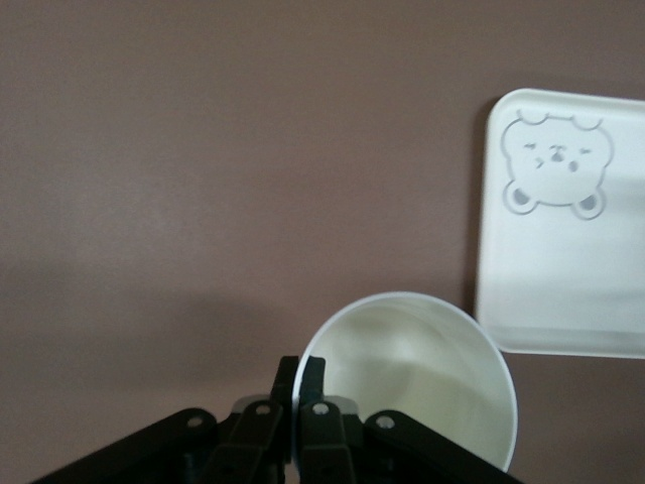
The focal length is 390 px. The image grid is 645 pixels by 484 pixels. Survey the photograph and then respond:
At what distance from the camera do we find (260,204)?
12.57 inches

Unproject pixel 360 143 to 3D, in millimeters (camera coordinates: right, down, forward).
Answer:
(29, -86, 326)

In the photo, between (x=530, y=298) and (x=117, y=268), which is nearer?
(x=117, y=268)

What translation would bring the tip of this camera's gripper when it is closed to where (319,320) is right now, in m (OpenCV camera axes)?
(0.006, -0.002, 0.157)

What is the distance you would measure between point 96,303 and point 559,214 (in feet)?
1.290

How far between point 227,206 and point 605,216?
326mm

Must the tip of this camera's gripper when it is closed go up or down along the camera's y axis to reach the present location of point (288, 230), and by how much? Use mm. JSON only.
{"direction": "up", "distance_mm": 75}

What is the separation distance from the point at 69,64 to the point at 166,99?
8.1cm

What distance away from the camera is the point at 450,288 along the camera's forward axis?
0.331 metres

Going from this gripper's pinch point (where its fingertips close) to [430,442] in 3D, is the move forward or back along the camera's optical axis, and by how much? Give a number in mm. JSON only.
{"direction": "back", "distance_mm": 62}

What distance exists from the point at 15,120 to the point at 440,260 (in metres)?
0.360

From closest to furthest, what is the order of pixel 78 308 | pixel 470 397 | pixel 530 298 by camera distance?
pixel 470 397 → pixel 78 308 → pixel 530 298

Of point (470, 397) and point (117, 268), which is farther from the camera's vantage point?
point (117, 268)

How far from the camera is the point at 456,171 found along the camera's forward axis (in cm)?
33.2

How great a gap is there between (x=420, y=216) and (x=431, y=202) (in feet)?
0.051

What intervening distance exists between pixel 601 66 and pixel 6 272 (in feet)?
1.732

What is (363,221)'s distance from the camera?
0.326 metres

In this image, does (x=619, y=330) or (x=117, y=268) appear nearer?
(x=117, y=268)

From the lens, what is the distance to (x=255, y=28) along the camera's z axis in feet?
1.051

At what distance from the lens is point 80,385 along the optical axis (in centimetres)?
30.6

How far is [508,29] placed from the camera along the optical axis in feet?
1.107

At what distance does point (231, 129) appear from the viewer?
1.044 ft

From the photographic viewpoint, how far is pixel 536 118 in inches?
13.19

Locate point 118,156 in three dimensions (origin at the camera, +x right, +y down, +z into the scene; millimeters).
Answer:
(-166, -72, 311)

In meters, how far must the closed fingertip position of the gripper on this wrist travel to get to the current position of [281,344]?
0.158

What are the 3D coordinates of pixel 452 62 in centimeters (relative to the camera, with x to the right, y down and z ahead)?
(10.8, -15.8, 33.3)

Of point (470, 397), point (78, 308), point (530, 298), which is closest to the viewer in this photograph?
point (470, 397)
